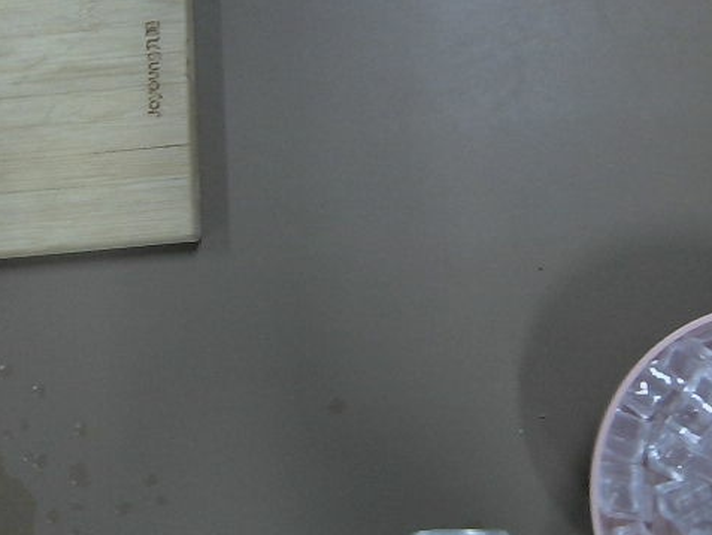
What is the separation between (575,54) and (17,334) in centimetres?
42.8

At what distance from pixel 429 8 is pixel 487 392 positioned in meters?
0.269

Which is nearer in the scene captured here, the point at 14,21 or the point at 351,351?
the point at 351,351

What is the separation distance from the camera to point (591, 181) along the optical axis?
0.453 metres

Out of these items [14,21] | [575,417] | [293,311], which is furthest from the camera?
[14,21]

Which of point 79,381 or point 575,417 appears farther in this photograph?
point 79,381

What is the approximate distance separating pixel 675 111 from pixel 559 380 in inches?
7.81

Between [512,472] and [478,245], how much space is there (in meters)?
0.147

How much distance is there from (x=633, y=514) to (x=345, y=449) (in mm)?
178

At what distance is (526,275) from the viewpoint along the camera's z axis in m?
0.452

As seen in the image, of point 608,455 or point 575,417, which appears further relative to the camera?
point 575,417

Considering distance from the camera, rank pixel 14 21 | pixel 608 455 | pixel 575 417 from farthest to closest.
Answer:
pixel 14 21, pixel 575 417, pixel 608 455

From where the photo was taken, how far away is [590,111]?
0.459 m

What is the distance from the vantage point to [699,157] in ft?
1.464

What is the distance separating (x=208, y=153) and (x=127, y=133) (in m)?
0.054

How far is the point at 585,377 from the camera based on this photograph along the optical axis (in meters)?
0.439

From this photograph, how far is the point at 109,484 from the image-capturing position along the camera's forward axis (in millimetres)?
469

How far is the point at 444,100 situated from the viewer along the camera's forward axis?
472 mm

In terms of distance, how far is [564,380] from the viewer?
1.446 feet

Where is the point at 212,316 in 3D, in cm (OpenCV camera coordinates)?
(-9.6, 3.2, 47.4)

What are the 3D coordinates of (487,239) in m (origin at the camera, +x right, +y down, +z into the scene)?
(0.088, -0.018, 0.458)

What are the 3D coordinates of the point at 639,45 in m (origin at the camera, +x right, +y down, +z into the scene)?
(0.196, -0.153, 0.459)

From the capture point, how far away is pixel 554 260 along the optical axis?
1.478ft
